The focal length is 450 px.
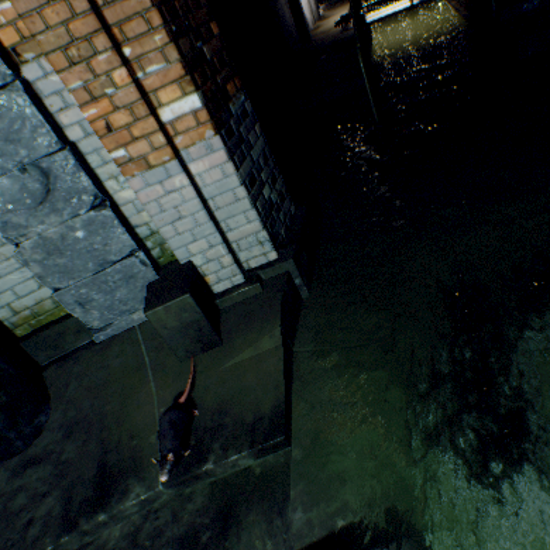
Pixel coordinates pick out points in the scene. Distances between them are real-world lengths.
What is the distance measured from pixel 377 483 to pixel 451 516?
39cm

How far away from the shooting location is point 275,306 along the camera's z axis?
128 inches

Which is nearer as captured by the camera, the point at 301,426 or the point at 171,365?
the point at 301,426

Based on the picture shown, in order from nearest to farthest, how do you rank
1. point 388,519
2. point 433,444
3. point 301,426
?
point 388,519, point 433,444, point 301,426

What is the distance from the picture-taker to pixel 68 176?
118 inches

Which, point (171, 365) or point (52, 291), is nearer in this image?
point (171, 365)

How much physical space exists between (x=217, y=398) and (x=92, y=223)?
1.40 meters

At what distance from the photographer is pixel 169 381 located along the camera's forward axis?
3200mm

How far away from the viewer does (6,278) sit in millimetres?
3385

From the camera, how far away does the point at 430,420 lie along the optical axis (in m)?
2.51

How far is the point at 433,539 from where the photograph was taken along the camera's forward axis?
200 centimetres

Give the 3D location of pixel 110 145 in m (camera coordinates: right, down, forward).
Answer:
(-0.99, -0.78, 3.02)

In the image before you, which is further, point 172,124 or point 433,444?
point 172,124

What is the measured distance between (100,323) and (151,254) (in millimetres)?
627

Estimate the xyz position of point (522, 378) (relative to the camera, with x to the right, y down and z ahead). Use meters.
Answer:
(1.47, 0.62, 2.48)

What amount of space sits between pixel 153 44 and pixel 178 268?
4.59 ft

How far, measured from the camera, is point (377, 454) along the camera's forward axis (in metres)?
2.34

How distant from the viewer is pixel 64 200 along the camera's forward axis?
3053 millimetres

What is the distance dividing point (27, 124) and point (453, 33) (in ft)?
33.3

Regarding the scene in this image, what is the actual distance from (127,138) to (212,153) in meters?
0.53

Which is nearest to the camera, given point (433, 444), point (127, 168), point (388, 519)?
point (388, 519)

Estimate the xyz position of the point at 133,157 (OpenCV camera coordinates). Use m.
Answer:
(-0.87, -0.72, 3.06)

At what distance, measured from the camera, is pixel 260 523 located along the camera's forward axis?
2.23m
